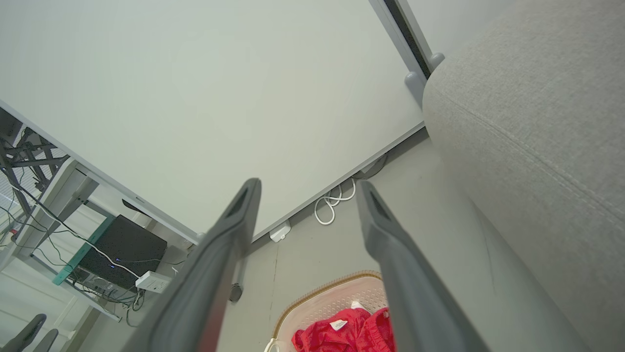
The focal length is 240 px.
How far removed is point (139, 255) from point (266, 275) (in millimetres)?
1540

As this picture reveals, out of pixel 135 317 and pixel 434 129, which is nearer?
pixel 434 129

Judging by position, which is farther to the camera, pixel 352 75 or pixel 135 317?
pixel 135 317

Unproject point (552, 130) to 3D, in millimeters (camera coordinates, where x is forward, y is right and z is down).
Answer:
(198, 212, -38)

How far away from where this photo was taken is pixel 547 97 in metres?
0.214

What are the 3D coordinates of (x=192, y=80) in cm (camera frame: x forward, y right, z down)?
(65.0, -32.6, -25.8)

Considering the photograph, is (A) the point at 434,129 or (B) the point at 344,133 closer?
(A) the point at 434,129

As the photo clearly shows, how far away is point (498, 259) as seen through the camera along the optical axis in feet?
1.505

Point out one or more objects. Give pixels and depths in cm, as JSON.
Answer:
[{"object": "clothing", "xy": [342, 335], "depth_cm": 42.5}, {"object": "basket", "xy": [337, 294], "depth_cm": 50.1}, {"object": "black box", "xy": [121, 251], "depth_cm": 174.9}]

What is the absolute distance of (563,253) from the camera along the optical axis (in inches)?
7.45

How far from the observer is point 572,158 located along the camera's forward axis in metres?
0.178

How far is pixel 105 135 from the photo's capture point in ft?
2.357

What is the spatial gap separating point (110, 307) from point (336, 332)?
88.26 inches

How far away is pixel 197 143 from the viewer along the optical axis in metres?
0.755

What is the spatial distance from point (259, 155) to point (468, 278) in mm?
646

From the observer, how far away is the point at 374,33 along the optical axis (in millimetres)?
618

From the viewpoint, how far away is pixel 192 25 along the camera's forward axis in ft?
1.902

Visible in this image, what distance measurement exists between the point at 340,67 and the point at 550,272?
60.6 centimetres
